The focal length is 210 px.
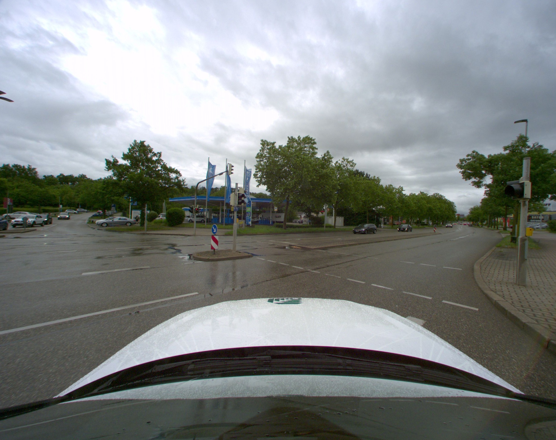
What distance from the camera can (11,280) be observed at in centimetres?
484

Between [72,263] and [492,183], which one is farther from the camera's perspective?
[492,183]

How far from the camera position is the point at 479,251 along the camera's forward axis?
11411 millimetres

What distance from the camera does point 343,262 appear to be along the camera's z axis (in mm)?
7908

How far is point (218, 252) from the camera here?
9058 mm

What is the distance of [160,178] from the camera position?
25910mm

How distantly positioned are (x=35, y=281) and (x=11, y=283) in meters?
0.40

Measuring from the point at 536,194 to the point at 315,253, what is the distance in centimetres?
1747

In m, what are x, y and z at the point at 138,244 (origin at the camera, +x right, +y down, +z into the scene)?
(-8.11, 1.45, 11.76)

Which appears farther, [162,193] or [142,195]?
[162,193]

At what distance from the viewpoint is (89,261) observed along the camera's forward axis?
281 inches

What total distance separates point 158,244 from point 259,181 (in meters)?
16.4

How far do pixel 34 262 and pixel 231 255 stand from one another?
20.4 feet

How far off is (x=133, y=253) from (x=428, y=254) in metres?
13.5

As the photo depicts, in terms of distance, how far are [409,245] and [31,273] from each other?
17350 millimetres

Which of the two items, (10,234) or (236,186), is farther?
(10,234)

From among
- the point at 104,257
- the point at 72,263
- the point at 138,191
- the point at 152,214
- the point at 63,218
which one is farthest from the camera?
the point at 63,218

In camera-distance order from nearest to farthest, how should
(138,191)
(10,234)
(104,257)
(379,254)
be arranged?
(104,257), (379,254), (10,234), (138,191)

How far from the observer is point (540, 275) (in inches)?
227

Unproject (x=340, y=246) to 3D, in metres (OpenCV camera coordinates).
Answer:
(3.82, 1.79, 13.59)

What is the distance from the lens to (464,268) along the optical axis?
7025mm

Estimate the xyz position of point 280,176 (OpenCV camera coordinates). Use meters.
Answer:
(-0.15, -5.30, 26.44)

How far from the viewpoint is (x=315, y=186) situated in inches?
936
